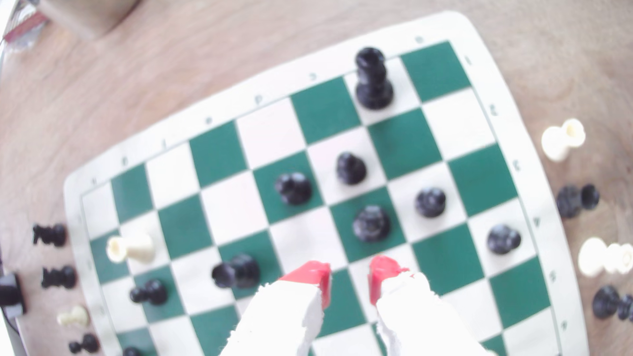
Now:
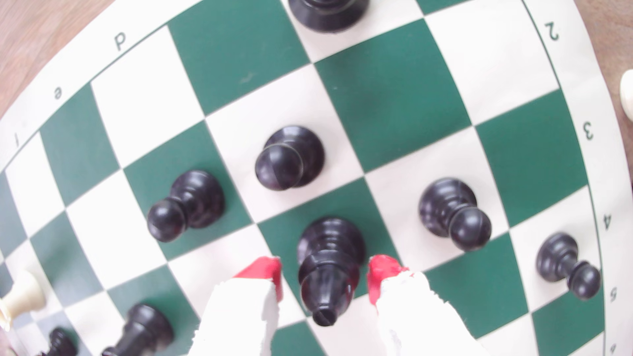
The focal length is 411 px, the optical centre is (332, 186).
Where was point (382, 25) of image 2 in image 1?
[399, 109]
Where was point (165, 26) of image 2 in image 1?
[288, 97]
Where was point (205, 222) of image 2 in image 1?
[298, 202]
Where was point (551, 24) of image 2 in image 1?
[492, 106]
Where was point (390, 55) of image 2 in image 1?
[403, 124]
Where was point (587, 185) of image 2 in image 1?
[517, 196]
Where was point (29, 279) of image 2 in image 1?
[146, 239]
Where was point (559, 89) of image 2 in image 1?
[496, 141]
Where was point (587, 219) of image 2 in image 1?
[520, 218]
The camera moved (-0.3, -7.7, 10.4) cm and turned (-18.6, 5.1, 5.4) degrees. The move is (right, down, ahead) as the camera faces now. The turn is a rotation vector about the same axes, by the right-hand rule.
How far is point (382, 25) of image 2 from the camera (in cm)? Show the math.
In image 1: (399, 109)
Lens distortion: too large to triangulate
Estimated depth ≈ 11.5 cm
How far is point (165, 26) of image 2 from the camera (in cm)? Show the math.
In image 1: (288, 97)
Lens distortion: too large to triangulate
Estimated depth ≈ 11.7 cm
